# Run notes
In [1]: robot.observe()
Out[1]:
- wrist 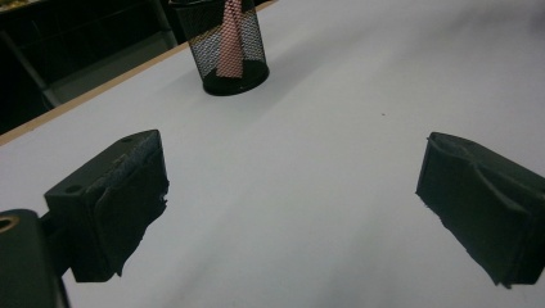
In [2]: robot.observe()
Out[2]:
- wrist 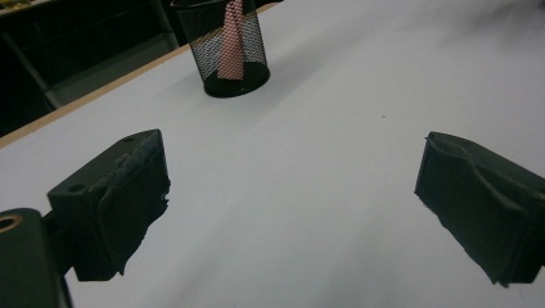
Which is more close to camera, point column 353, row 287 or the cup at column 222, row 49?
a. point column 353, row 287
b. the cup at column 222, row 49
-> a
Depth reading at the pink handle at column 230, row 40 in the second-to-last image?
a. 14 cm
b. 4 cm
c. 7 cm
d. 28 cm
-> d
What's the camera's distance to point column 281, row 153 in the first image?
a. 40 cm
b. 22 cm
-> b
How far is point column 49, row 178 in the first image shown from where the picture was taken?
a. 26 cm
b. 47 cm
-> a
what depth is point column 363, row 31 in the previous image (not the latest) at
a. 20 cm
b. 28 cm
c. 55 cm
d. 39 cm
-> d
